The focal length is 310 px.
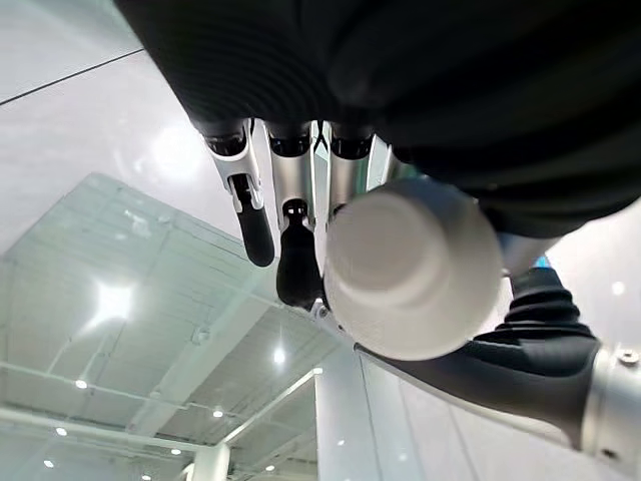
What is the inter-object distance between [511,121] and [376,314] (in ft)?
0.21

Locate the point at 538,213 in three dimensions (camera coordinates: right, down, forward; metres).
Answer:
(0.038, -0.008, 0.055)

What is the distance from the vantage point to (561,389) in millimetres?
166

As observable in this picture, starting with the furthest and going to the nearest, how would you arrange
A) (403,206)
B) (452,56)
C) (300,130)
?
1. (300,130)
2. (403,206)
3. (452,56)

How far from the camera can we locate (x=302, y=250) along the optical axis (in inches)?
6.06

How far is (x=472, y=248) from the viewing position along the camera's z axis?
65 millimetres

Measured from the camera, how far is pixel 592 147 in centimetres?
5.2

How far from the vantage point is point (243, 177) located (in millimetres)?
131

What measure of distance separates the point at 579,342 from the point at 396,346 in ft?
0.52

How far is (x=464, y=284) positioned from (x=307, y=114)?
52 millimetres

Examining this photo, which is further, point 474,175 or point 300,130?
point 300,130

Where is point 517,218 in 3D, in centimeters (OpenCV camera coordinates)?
(3.9, -0.8, 6.3)

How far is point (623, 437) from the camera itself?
0.479 feet

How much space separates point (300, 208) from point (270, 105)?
0.09 metres

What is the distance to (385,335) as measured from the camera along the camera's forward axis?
104 mm

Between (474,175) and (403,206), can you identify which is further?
(403,206)

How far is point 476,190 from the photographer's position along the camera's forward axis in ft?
0.22

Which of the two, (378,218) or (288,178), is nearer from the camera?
(378,218)

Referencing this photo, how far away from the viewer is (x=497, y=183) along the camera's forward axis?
0.06m

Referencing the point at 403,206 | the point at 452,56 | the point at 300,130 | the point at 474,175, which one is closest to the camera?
the point at 452,56

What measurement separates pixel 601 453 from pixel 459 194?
17.9cm

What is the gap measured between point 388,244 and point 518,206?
0.04 m

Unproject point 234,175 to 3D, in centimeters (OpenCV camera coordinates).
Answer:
(-3.8, -3.4, 12.8)
